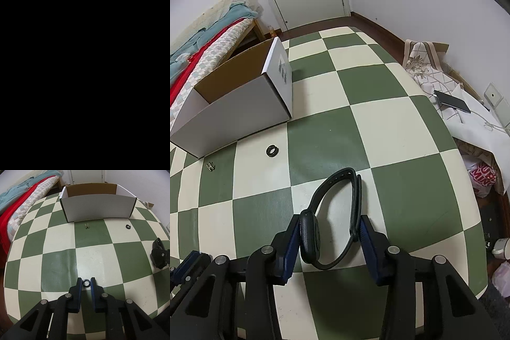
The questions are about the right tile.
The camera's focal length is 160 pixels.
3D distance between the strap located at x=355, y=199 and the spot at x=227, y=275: 4 in.
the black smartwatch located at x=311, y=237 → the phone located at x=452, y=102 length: 24 in.
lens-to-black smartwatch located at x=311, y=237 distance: 4 in.
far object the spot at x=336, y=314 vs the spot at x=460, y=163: The spot at x=460, y=163.
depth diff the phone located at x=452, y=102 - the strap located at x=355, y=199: 12 in.
